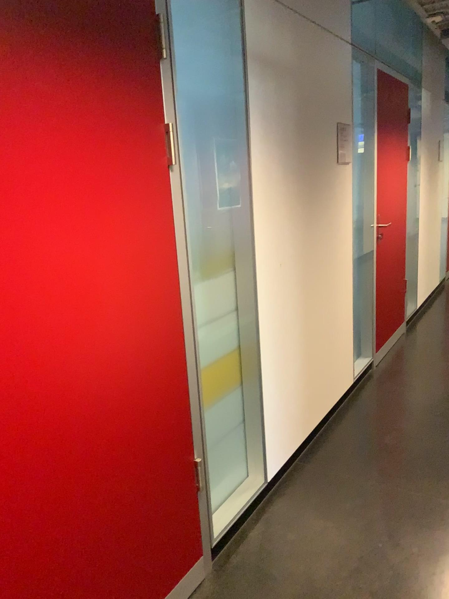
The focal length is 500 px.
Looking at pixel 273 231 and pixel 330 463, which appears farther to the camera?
pixel 330 463

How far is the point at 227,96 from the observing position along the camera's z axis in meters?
1.91

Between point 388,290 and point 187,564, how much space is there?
9.36 feet

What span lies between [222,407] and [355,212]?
168 centimetres

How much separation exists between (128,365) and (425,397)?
2.37 meters

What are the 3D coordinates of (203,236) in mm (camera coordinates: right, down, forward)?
(-77, -218, 1919)

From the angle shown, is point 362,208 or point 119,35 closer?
point 119,35

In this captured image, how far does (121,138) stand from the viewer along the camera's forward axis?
1.37m

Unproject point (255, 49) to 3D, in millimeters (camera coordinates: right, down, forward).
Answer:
(124, -965, 1969)

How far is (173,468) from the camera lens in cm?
168

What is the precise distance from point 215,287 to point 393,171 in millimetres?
2426

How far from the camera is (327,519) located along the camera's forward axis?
83.7 inches

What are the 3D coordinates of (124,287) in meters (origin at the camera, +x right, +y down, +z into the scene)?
(-0.28, -0.01, 1.42)

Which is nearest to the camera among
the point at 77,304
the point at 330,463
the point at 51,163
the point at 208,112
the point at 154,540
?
the point at 51,163

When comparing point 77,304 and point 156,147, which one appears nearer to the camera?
point 77,304

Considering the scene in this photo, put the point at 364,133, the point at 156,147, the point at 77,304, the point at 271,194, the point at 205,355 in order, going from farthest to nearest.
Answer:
the point at 364,133 → the point at 271,194 → the point at 205,355 → the point at 156,147 → the point at 77,304

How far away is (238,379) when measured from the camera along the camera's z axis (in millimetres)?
2205

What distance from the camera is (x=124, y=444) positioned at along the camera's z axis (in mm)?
1456

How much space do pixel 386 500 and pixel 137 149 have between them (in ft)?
6.01

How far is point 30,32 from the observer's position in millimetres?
1104

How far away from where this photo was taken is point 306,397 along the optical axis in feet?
8.77

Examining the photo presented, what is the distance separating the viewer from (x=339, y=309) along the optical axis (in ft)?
10.0

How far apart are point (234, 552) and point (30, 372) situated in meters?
1.28
